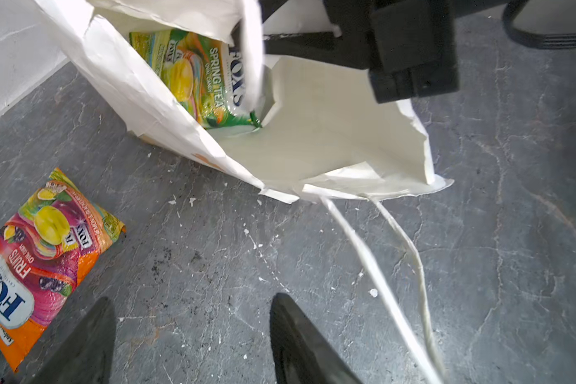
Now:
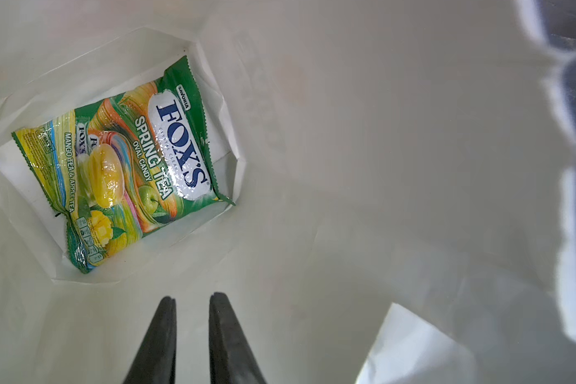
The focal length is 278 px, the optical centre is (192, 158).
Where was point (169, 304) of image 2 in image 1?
on the gripper
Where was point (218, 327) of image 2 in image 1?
on the gripper
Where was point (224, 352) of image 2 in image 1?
on the gripper
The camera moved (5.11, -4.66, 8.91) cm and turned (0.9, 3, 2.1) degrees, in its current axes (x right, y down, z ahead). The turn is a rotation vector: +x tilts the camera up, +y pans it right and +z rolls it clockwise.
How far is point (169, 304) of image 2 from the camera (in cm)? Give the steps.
Match in image 1: it moves with the camera, so can't triangulate
Estimated depth ≈ 9.0 cm
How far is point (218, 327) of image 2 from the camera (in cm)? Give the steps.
Match in image 1: it moves with the camera, so can't triangulate
Estimated depth ≈ 7.7 cm
